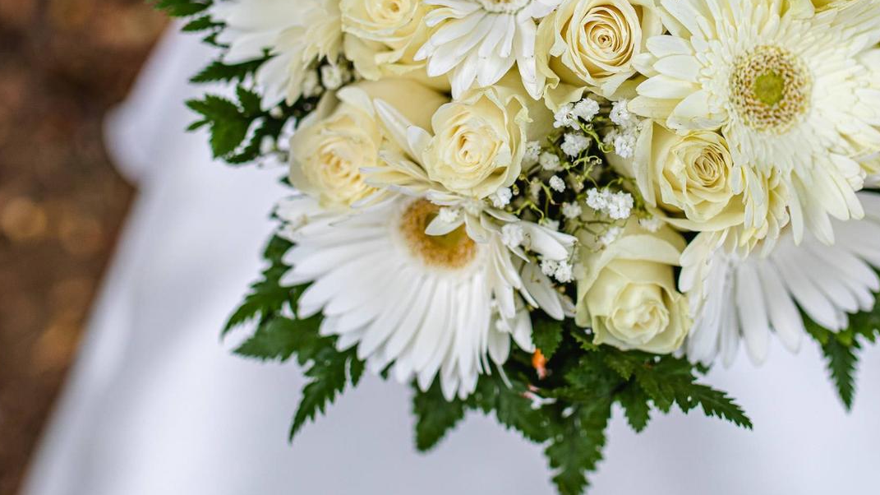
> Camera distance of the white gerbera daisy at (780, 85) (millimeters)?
~468 mm
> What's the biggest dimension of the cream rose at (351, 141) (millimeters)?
~57 mm
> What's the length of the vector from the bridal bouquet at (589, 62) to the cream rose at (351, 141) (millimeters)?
~93 mm
